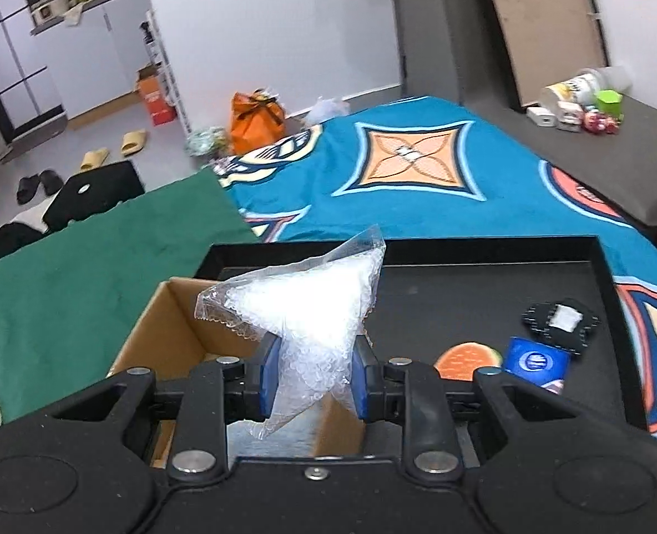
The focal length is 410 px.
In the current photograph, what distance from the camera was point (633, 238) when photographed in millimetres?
353

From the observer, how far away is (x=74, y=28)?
5.852 ft

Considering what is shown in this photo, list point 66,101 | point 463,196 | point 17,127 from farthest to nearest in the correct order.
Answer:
point 17,127 → point 66,101 → point 463,196

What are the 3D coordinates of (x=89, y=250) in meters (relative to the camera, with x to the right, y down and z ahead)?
(-0.335, -0.019, 0.513)

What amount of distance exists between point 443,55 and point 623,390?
1.33 metres

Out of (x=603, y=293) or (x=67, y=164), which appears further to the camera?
(x=67, y=164)

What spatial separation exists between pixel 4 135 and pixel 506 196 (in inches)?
131.43

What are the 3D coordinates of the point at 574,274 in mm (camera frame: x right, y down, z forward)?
(234, 10, 345)

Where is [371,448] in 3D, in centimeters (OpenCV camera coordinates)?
(3.2, 13.2, 28.0)

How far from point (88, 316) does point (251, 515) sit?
1.533ft

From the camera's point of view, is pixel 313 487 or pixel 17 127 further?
pixel 17 127

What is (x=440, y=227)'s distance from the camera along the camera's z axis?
1.426 feet

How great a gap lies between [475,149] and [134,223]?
484 millimetres

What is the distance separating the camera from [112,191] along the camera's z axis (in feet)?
3.50

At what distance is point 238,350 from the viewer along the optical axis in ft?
1.10

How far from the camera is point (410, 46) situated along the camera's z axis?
143.7 cm

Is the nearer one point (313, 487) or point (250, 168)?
point (313, 487)

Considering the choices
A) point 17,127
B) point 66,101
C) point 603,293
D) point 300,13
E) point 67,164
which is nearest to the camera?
point 603,293

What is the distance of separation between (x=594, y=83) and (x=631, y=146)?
0.16m

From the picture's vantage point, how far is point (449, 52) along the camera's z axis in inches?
48.88

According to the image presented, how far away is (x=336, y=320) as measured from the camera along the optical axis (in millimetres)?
127

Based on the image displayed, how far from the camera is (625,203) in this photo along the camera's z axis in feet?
1.40

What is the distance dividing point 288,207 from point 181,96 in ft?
3.56
